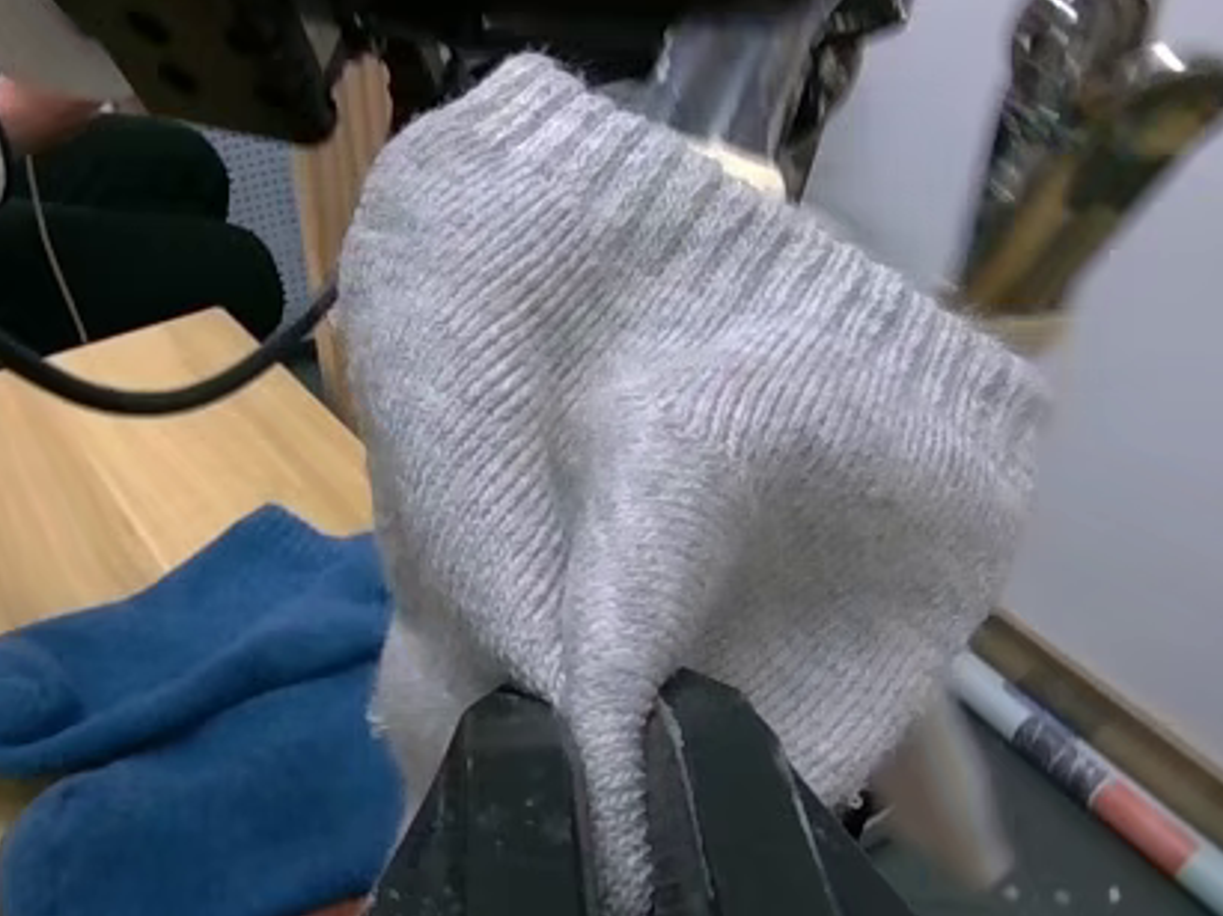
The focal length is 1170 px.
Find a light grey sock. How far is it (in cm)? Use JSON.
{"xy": [679, 435], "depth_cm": 9.5}
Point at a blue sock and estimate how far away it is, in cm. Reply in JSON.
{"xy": [275, 605], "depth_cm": 40.4}
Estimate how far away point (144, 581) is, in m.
0.43
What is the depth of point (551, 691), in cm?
8.9
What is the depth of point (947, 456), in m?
0.10
